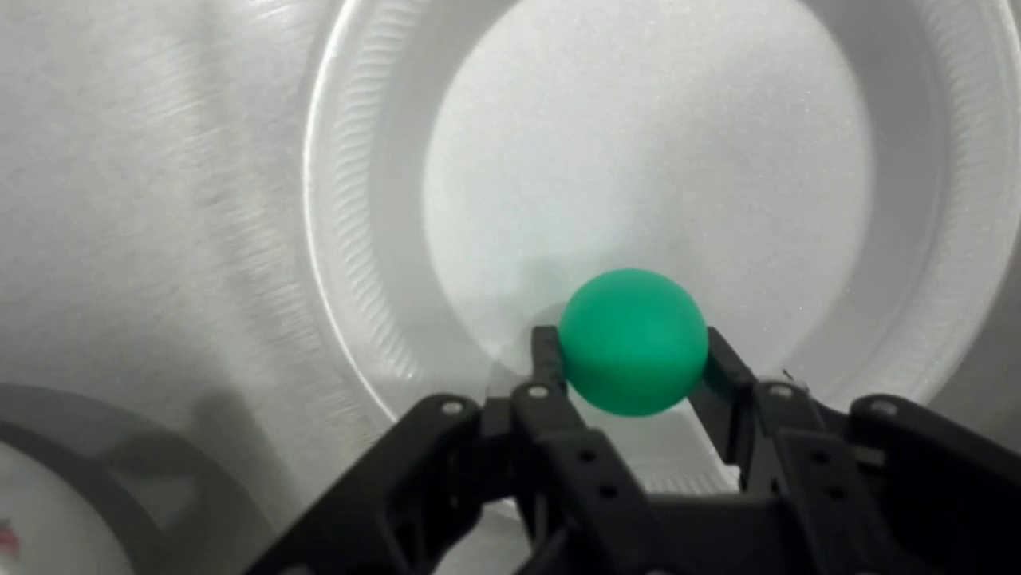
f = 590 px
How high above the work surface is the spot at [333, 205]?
Around 17mm
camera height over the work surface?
Around 198mm
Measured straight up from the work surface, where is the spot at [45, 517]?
Around 54mm
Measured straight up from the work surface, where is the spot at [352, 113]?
Around 16mm
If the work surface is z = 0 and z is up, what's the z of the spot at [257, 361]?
Around 0mm
